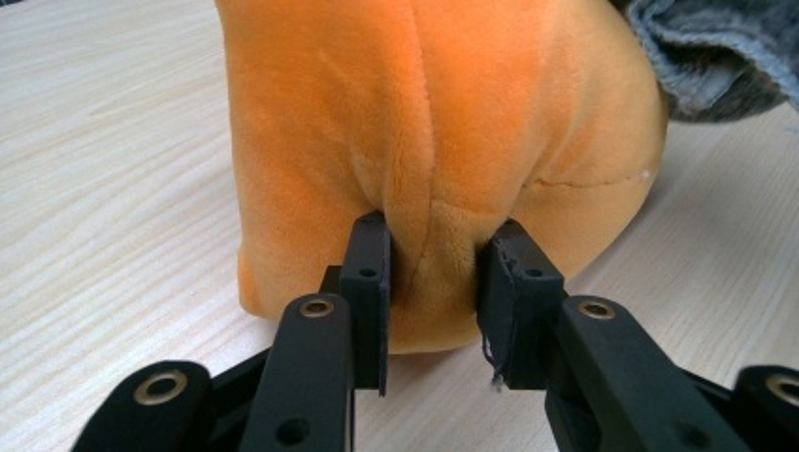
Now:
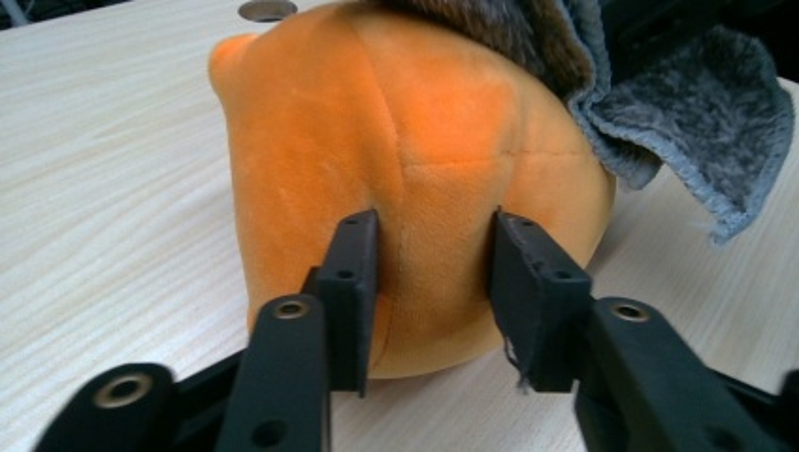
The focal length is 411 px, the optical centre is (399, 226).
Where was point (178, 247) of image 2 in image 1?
[175, 228]
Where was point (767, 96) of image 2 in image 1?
out of view
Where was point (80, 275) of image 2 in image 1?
[71, 259]
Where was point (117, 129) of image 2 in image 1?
[114, 105]
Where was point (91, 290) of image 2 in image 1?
[83, 275]
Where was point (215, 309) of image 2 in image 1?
[214, 294]
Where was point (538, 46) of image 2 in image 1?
moved
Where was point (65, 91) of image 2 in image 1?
[60, 67]
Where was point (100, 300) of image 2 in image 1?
[92, 285]
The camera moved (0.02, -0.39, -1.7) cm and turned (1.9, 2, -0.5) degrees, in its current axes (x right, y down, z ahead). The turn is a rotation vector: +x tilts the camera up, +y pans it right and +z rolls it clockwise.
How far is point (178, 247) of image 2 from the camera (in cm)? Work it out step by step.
Same point in image 1: (175, 228)
Lens distortion: small
With the camera's turn undone = (175, 228) rotated by (-1.9, -2, 0.5) degrees = (156, 240)
Disparity in x = 156 - 178 = -22 px
Pixels from centre = 156 - 399 = -243 px
Depth = (focal length * move right - pixels from centre * move ahead) / disparity = (411 * 0.02 - (-243) * (-1.7)) / (-22) = (8.22 - 413.1) / (-22) = -404.88 / (-22) = 18.4 cm
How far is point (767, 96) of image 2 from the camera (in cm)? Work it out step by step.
Same point in image 1: out of view, so can't triangulate
Estimated depth ~ 12.0 cm
